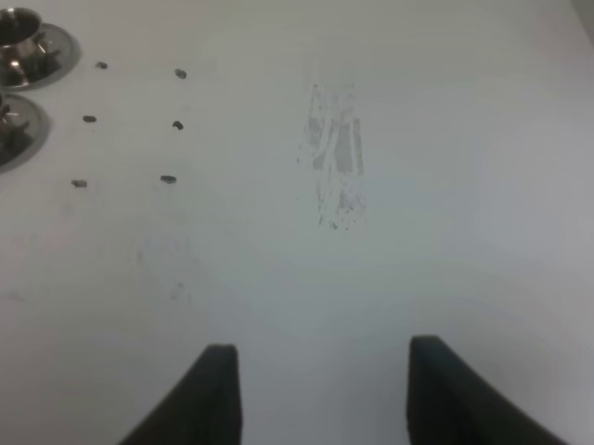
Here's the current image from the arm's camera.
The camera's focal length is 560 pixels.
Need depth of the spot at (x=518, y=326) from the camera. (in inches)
15
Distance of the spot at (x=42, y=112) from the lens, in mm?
482
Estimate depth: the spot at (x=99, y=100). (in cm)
50
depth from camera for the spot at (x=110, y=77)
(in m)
0.52
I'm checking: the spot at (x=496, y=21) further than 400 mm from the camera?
yes
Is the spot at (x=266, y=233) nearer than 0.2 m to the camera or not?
no
